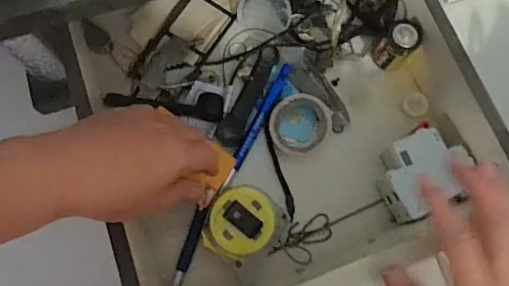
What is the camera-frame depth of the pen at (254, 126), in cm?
44.3
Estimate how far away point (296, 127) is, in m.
0.425
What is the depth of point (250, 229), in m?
0.394
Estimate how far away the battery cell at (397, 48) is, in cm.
44.3
